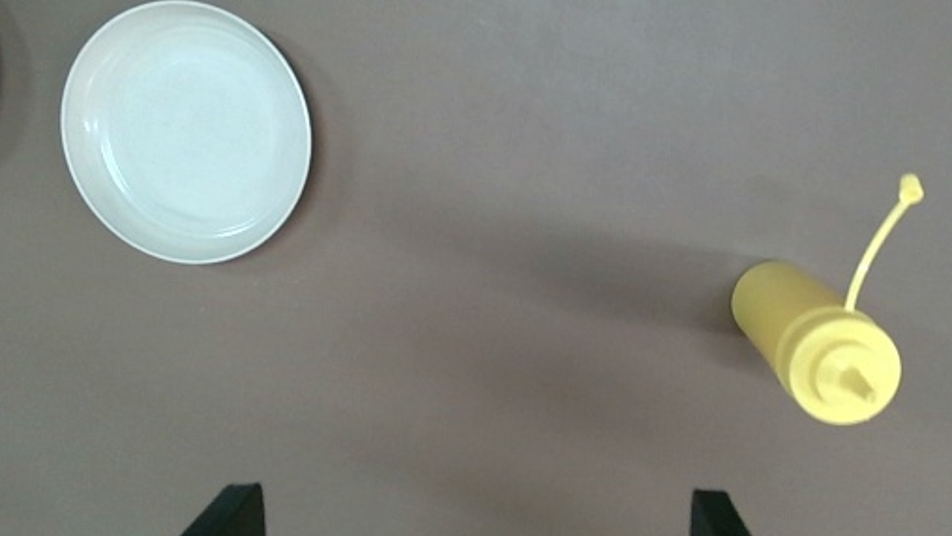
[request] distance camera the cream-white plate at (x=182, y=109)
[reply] The distance from the camera to the cream-white plate at (x=182, y=109) is 565 millimetres.
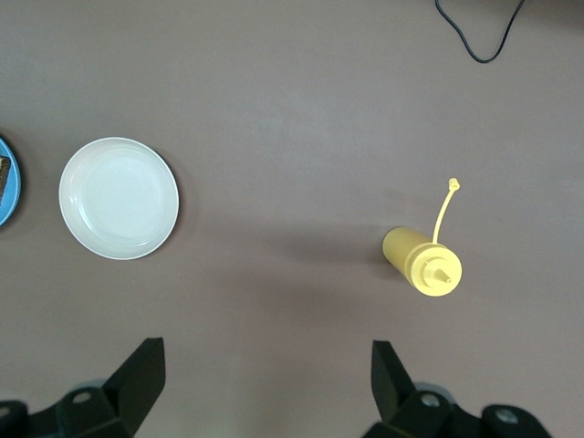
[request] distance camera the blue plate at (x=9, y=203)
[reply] The distance from the camera to the blue plate at (x=9, y=203) is 591 millimetres.
